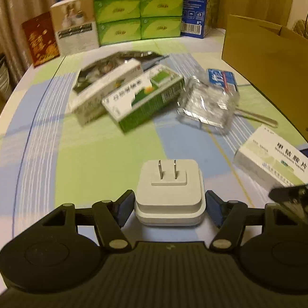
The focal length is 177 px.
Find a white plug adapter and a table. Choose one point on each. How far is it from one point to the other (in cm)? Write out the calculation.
White plug adapter: pixel (169, 190), depth: about 13.9 cm
Table: pixel (83, 171), depth: about 20.3 cm
Gap in the image plane: about 10.8 cm
Depth gap = 20.3 - 13.9 = 6.4 cm
Straight-line distance = sqrt(gap in the image plane^2 + depth gap^2) = sqrt(10.8^2 + 6.4^2) = 12.6 cm
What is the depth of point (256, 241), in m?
0.057
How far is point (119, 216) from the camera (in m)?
0.105
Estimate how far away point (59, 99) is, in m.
0.292
